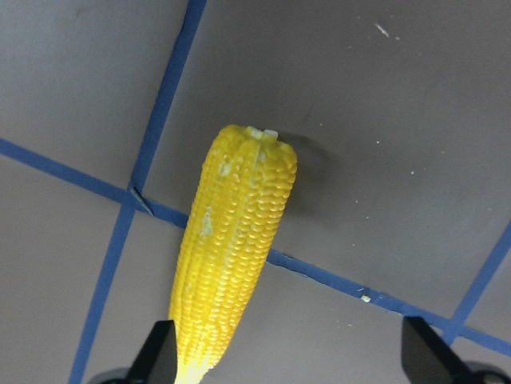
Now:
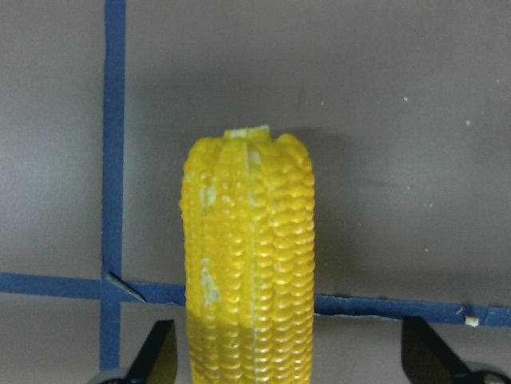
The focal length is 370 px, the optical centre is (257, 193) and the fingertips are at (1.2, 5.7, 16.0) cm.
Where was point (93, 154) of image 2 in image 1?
[148, 100]
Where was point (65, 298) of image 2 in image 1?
[98, 194]
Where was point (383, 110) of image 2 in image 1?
[360, 144]
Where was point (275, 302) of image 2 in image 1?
[244, 247]
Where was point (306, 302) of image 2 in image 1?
[263, 252]
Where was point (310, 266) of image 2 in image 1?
[273, 232]
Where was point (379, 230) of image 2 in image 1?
[327, 221]
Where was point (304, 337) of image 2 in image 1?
[255, 273]
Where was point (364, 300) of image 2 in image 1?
[301, 263]
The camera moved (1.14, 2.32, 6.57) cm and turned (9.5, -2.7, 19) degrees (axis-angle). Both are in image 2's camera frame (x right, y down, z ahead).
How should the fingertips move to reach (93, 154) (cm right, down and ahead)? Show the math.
Same point in image 1: (148, 100)
Lens distortion: small
With the camera's turn undone = (148, 100) rotated by (-9.5, 2.7, -19) degrees = (155, 199)
Shift in x = 155 − 93 = 62 px
Pixels from centre = 155 − 257 = -102 px
Depth = (focal length × move right − pixels from centre × move ahead) / shift = (370 × 1.14 − (-102) × 6.57) / 62 = (421.8 − (-670.14)) / 62 = 1091.94 / 62 = 17.6 cm
Right of the camera = (x − centre x) × depth / focal length = (93 − 257) × 17.6 / 370 = -7.8 cm
Down from the camera = (y − centre y) × depth / focal length = (154 − 193) × 17.6 / 370 = -1.9 cm
From the fingertips = (right, down, depth) − fingertips = (-7.8, -1.9, 17.6) − (1.2, 5.7, 16.0) = (-9.0, -7.6, 1.6) cm
Between the fingers? no
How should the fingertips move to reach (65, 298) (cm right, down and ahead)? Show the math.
Same point in image 1: (98, 194)
Lens distortion: small
With the camera's turn undone = (98, 194) rotated by (-9.5, 2.7, -19) degrees = (133, 304)
Shift in x = 133 − 65 = 68 px
Pixels from centre = 133 − 257 = -124 px
Depth = (focal length × move right − pixels from centre × move ahead) / shift = (370 × 1.14 − (-124) × 6.57) / 68 = (421.8 − (-814.68)) / 68 = 1236.48 / 68 = 18.2 cm
Right of the camera = (x − centre x) × depth / focal length = (65 − 257) × 18.2 / 370 = -9.4 cm
Down from the camera = (y − centre y) × depth / focal length = (298 − 193) × 18.2 / 370 = 5.2 cm
From the fingertips = (right, down, depth) − fingertips = (-9.4, 5.2, 18.2) − (1.2, 5.7, 16.0) = (-10.6, -0.5, 2.2) cm
Between the fingers? no
